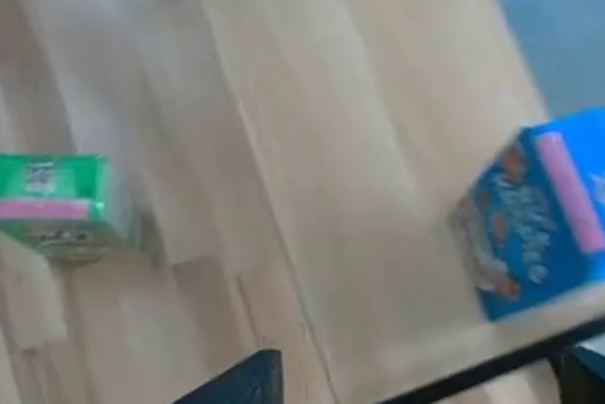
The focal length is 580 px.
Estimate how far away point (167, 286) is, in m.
0.46
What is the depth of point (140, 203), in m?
0.47
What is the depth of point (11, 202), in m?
0.34
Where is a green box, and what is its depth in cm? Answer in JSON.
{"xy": [58, 202], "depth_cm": 34.3}
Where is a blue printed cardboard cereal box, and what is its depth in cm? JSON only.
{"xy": [555, 225], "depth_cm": 24.2}
